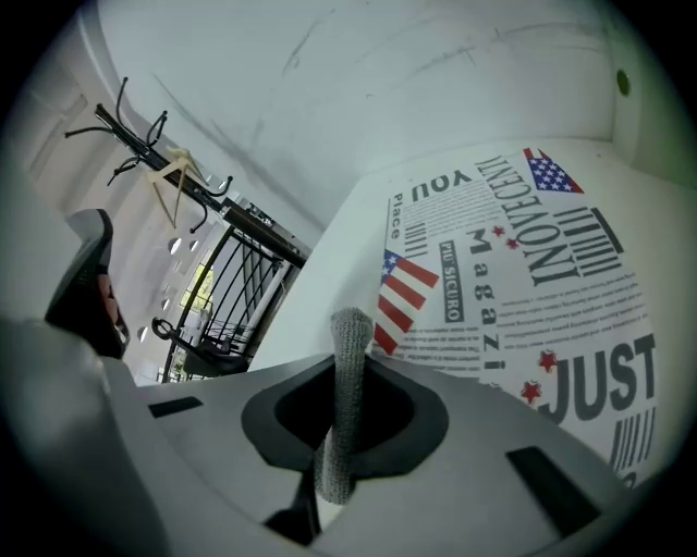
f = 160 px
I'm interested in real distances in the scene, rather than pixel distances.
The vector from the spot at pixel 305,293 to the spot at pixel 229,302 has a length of 3.268 meters.
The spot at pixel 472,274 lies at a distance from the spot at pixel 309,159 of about 0.477 meters.
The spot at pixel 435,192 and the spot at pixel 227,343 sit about 2.255 meters from each other.
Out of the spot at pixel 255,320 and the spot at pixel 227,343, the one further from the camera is the spot at pixel 255,320.
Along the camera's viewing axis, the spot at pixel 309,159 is 0.392 meters out.
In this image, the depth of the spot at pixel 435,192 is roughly 0.142 meters.
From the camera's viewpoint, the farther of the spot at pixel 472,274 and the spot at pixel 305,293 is the spot at pixel 305,293.
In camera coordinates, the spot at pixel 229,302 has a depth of 2.666 meters.
